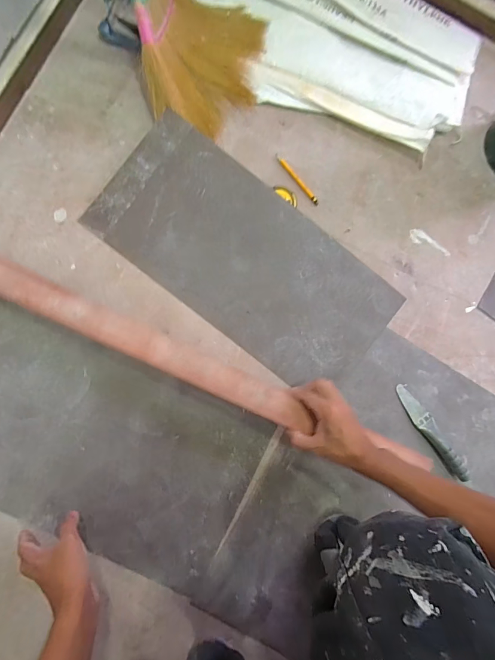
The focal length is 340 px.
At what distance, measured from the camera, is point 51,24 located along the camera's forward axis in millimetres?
591

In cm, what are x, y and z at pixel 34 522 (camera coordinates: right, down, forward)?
(-33.3, 30.2, 53.4)

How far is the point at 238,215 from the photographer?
0.612m

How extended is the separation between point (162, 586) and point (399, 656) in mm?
475

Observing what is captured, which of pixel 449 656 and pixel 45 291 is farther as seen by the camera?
pixel 45 291

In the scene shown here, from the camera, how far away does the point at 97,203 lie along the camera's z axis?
600 mm

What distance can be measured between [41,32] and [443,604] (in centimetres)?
91.2

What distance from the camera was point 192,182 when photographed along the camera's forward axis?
60.1 cm

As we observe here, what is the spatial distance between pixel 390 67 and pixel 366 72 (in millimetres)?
51

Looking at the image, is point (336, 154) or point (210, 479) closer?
point (210, 479)

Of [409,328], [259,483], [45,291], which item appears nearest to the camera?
[45,291]

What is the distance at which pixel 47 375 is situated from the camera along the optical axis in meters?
0.562

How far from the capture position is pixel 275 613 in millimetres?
574

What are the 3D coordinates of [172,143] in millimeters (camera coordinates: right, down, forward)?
(-131, -326, 595)

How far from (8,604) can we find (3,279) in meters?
0.495

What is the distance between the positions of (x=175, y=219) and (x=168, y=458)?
1.362 feet

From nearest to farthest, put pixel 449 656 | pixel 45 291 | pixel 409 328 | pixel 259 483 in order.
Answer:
pixel 449 656
pixel 45 291
pixel 259 483
pixel 409 328

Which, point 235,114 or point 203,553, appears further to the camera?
point 235,114

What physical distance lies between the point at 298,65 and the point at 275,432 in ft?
2.292

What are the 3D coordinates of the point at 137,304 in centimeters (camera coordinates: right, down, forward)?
(-19.2, -4.4, 59.6)

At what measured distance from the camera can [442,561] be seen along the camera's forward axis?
0.784ft

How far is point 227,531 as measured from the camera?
1.894 ft

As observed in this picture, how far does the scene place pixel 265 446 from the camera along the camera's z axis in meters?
0.605
